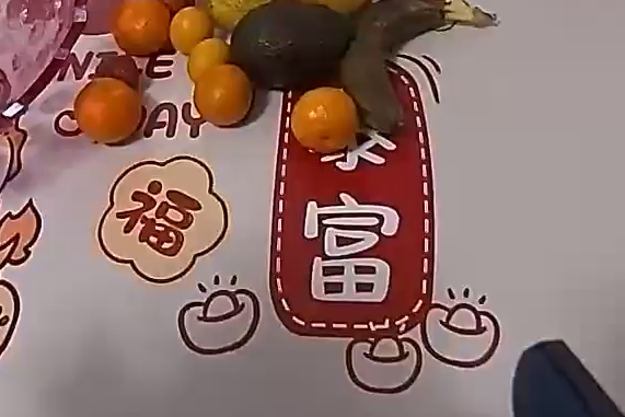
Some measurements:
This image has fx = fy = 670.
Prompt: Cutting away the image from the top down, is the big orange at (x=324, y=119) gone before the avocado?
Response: No.

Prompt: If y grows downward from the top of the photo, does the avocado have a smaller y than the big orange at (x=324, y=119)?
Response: Yes.

